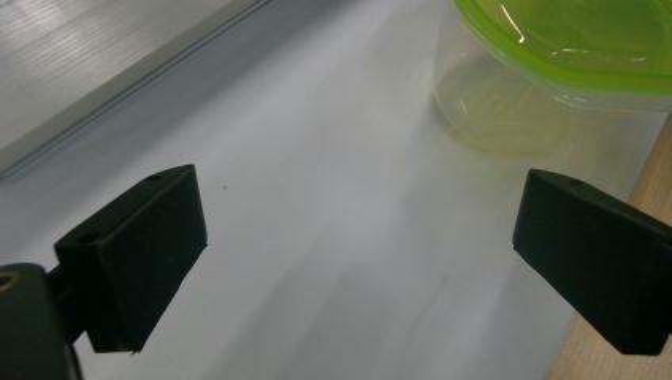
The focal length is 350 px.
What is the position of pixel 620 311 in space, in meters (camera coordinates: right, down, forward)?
(0.054, 0.023, 0.065)

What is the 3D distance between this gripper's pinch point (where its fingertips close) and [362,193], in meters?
0.047

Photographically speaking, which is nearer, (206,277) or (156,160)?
(206,277)

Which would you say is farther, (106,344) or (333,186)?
(333,186)

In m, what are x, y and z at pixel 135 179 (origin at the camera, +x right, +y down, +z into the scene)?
(-0.098, -0.005, 0.166)

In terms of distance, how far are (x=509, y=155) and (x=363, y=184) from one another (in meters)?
0.074

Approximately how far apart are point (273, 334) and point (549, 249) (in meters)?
0.096

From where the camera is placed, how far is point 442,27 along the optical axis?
0.221m

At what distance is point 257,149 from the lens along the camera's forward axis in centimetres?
17.4

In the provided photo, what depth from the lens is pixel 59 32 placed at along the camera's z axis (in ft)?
0.672

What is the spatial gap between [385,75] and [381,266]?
0.378 feet

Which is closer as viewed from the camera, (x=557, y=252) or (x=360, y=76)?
(x=557, y=252)

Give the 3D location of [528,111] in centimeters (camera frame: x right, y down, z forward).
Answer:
(10.3, -4.2, 18.3)

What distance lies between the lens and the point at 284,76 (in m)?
0.202

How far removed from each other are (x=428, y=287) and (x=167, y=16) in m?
0.215

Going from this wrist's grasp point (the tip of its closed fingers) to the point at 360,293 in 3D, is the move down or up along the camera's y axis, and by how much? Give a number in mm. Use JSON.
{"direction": "down", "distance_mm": 39}

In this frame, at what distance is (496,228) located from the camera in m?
0.148

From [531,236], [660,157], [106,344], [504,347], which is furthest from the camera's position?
[660,157]

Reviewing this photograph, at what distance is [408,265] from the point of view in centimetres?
14.1

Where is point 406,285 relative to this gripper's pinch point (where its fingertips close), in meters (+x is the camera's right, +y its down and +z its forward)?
(0.018, 0.036, 0.025)

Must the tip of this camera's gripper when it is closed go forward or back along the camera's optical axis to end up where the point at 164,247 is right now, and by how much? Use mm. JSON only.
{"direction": "back", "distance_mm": 35}

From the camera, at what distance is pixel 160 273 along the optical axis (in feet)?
0.247

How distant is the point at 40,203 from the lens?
16.1 centimetres

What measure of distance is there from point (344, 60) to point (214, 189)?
109 mm

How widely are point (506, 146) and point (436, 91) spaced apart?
0.161 feet

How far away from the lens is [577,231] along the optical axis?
74 mm

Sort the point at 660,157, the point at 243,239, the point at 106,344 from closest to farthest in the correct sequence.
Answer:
the point at 106,344, the point at 243,239, the point at 660,157
